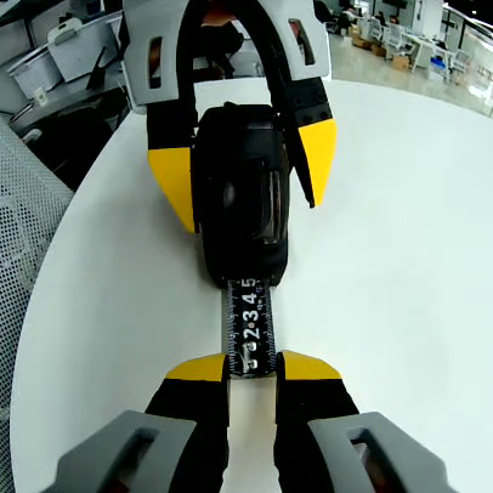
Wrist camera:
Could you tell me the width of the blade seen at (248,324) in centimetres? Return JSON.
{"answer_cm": 2.1}
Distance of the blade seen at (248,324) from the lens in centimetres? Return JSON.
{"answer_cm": 12.3}
